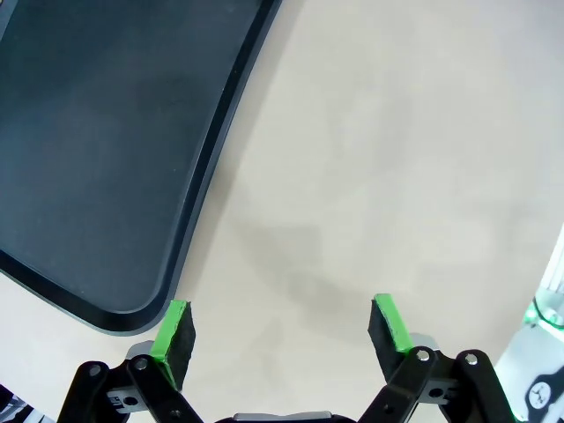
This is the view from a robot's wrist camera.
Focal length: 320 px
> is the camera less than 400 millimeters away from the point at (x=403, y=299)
Yes
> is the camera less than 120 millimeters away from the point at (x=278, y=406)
No
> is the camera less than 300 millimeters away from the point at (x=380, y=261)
Yes
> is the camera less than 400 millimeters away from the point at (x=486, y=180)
Yes
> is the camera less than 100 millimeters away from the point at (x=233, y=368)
No
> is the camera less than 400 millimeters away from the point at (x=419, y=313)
Yes
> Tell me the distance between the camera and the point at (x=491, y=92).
194 millimeters
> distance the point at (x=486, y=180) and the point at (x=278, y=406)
252 millimeters
